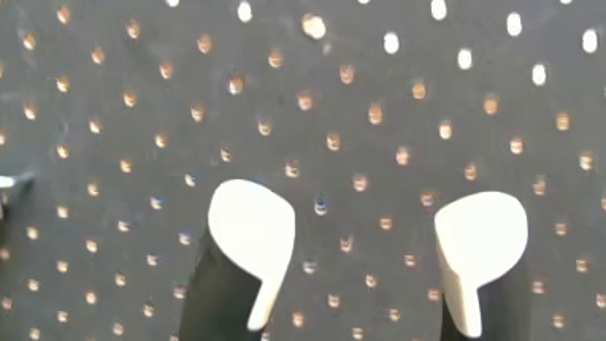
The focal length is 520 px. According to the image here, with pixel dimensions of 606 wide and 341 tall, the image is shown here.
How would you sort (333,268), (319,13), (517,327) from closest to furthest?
(517,327)
(319,13)
(333,268)

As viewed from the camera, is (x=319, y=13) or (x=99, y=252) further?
(x=99, y=252)

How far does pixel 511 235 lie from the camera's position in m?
0.072

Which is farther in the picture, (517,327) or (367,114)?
(367,114)

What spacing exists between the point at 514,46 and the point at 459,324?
0.126 metres

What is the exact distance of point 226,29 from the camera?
0.183 m

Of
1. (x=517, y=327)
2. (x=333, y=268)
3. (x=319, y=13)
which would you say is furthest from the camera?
(x=333, y=268)

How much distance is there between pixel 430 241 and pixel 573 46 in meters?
0.085

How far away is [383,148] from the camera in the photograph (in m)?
0.187

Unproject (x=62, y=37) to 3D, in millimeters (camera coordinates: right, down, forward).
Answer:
(-85, -47, 192)

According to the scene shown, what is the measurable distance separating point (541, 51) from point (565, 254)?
0.077 meters

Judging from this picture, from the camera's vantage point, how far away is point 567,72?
171 mm

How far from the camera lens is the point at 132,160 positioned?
7.95 inches

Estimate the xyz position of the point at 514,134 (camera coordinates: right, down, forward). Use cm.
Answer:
(7.5, -1.3, 17.9)

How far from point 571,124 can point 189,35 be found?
0.451ft

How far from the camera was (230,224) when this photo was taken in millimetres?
75

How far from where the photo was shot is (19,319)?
0.234 m

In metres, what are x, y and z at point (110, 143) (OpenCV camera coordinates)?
(-0.073, -0.010, 0.201)

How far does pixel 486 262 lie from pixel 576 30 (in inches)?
5.12

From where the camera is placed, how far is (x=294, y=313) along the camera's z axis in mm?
212

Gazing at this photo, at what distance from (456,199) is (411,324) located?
0.185 feet

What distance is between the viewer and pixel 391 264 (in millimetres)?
199
